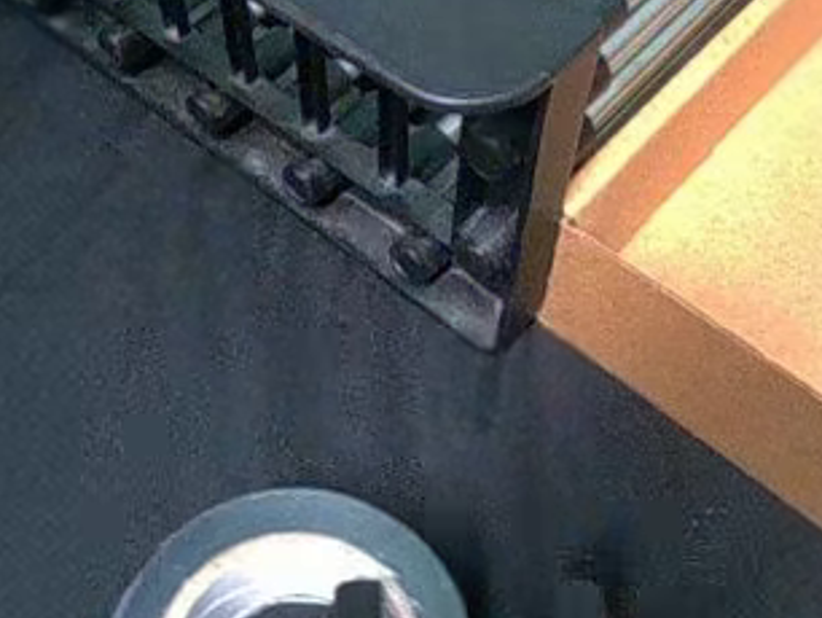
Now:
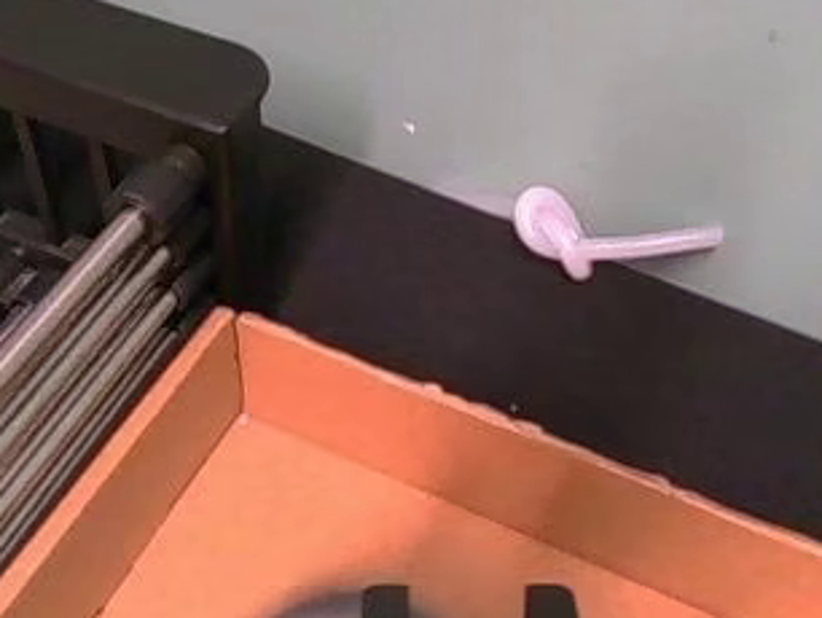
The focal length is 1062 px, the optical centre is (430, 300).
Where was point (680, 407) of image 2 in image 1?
out of view
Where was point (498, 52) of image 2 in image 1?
out of view
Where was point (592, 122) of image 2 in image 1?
out of view
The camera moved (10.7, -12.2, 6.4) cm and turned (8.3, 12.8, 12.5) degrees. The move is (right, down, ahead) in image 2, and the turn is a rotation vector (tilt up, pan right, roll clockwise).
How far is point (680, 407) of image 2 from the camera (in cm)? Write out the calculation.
Match in image 1: out of view, so can't triangulate
Estimated depth ≈ 30.1 cm
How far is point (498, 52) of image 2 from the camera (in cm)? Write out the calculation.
Match in image 1: out of view, so can't triangulate
Estimated depth ≈ 31.8 cm
